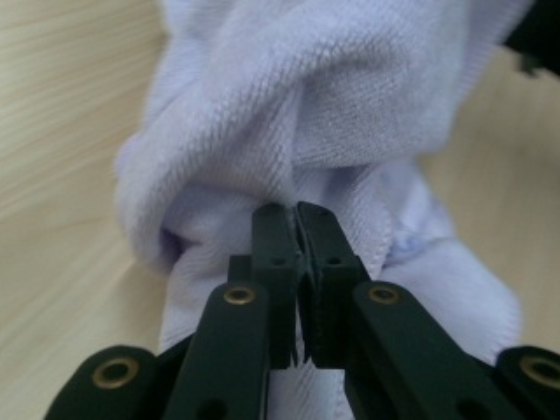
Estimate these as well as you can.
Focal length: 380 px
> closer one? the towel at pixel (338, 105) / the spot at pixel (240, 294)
The spot at pixel (240, 294).
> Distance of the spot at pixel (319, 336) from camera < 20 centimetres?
Yes.
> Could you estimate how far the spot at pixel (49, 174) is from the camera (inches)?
The depth is 6.5 inches.
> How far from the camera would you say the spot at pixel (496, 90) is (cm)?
35.9 centimetres from the camera.
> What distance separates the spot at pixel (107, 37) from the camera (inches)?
Its depth is about 9.1 inches.
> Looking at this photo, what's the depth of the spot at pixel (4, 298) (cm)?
The camera is 13.2 centimetres from the spot at pixel (4, 298).
